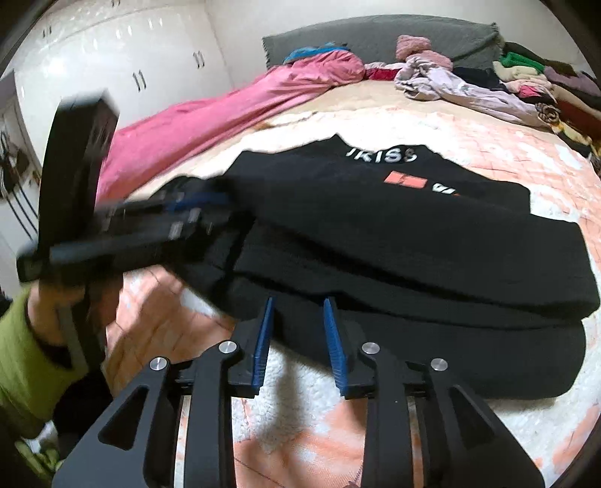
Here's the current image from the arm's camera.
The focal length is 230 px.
1. Please report the distance between the lens and the spot at 200,348. Measure in m. Just the number.
0.146
2. Please report the distance between the lens and the spot at 418,286. Measure in m. Just the number.
0.128
3. Please report the distance between the lens and the spot at 454,134. Measure in m. Just the number.
0.319
4. Please report the distance between the lens and the spot at 275,214. Measure in m. Just the number.
0.168
5. Please report the distance between the lens and the spot at 252,302. Measure in m. Just the number.
0.157
6. Please report the distance between the lens and the spot at 124,250. Measure in m. Just the number.
0.088
7. In this picture, how far from the camera is the spot at 236,419 (m)? Just the number.
0.107
8. Can you measure the spot at 454,134 to the spot at 236,419 (m)? Just the number.
0.503
